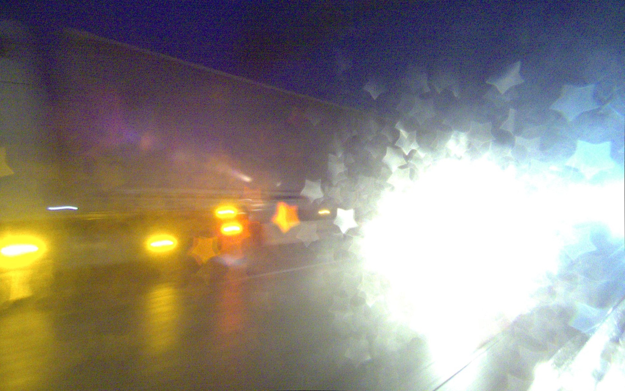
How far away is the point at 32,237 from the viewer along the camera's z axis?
191 inches

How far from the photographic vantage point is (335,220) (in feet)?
29.5

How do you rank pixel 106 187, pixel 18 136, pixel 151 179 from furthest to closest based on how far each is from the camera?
pixel 151 179
pixel 106 187
pixel 18 136

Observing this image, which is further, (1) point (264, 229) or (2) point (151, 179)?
(1) point (264, 229)

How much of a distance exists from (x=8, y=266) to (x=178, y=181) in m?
2.67

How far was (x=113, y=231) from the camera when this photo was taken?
18.1 ft

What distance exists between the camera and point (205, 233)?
6463 millimetres

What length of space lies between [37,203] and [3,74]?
185 centimetres

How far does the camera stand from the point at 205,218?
6.53 m

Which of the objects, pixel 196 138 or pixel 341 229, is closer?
pixel 196 138

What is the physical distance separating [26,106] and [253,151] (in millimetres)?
3871

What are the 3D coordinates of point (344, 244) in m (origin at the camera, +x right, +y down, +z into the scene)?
(1.05, 1.47, 9.44)

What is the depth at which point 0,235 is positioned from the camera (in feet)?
15.0

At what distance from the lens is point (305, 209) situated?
27.0 feet

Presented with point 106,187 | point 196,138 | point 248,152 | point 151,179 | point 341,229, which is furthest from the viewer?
point 341,229

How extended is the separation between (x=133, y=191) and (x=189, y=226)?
121 cm

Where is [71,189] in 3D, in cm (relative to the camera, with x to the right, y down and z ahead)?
(-379, -3, 516)

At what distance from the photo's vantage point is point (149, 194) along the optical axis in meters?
5.85

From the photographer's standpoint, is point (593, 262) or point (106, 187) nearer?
point (106, 187)

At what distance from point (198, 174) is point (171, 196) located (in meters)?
0.68

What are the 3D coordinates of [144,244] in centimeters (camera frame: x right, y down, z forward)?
(-296, 91, 582)

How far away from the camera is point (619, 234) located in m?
12.6

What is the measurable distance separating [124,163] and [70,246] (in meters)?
1.50
